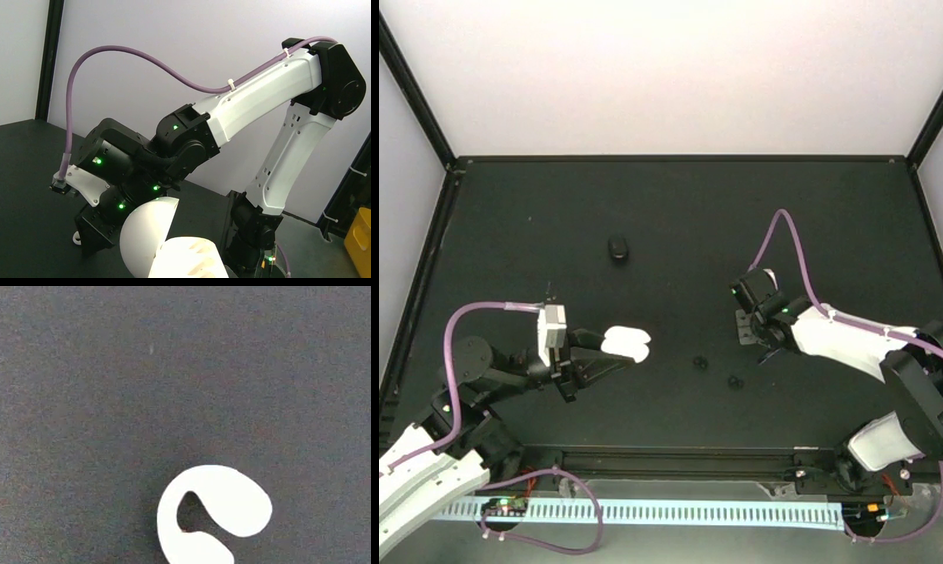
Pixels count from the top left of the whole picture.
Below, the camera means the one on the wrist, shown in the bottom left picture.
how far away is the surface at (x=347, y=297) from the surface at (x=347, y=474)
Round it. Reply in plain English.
About 5 cm apart.
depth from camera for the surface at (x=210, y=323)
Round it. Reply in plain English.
13 cm, roughly.
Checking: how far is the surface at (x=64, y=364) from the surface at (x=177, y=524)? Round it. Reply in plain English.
approx 5 cm
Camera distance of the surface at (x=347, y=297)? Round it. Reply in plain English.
The depth is 14 cm.
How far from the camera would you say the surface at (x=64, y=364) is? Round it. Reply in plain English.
Roughly 12 cm.
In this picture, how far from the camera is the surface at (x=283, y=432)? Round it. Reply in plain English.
Somewhere near 13 cm.
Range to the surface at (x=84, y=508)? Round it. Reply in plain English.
The camera is 12 cm from the surface at (x=84, y=508).
